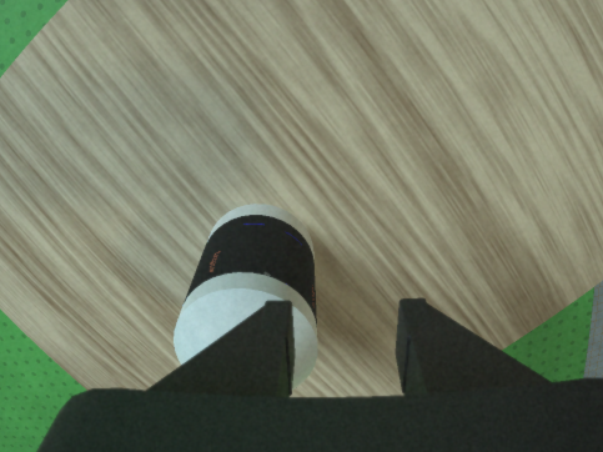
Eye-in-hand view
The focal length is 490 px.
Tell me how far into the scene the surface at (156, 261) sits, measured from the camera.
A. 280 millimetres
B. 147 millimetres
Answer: A.
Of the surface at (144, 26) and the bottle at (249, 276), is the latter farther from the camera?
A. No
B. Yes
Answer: A.
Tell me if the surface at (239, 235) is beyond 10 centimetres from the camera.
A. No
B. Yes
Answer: B.
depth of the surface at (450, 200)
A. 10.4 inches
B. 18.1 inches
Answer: A.
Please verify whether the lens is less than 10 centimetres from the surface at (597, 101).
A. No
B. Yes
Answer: A.
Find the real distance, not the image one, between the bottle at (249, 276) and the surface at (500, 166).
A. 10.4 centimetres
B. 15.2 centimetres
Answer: B.
